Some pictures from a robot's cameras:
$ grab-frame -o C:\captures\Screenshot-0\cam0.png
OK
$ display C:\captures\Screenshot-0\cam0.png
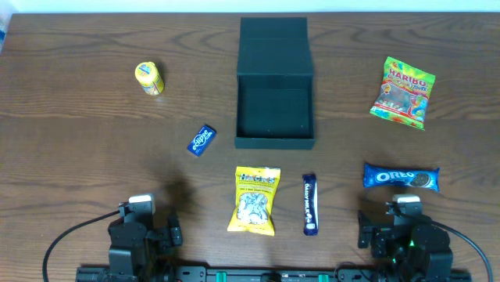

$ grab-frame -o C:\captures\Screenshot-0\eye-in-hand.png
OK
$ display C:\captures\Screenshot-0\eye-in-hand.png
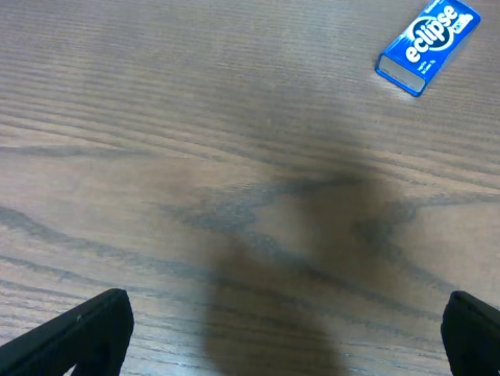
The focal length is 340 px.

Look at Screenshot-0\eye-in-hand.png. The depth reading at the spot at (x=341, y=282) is 7.5 inches.
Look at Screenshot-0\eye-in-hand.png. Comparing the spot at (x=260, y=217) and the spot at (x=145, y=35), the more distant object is the spot at (x=145, y=35).
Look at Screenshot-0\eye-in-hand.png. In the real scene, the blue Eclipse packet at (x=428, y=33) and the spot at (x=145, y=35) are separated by 8.3 inches, point to point.
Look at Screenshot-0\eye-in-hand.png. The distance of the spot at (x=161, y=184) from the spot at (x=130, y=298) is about 2.8 inches.
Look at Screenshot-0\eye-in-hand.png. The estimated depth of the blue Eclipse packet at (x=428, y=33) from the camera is 8.8 inches.
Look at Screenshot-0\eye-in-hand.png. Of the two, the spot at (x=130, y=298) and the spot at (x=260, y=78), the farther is the spot at (x=260, y=78).
